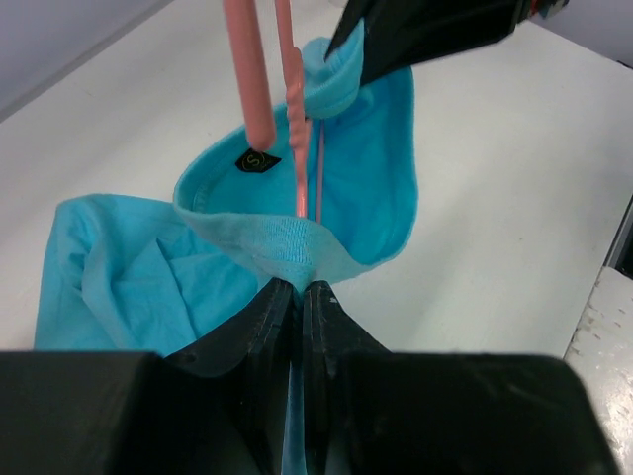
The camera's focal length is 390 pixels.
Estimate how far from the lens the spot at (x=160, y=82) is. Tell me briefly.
Close to 52.0 cm.

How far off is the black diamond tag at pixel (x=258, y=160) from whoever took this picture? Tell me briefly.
Estimated at 19.4 cm.

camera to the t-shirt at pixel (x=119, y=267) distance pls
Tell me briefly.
Its depth is about 39.4 cm.

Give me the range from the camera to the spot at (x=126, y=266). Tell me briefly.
Around 39.8 cm.

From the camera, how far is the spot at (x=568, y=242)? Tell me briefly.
Close to 45.4 cm.

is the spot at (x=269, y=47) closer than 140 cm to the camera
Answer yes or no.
Yes.

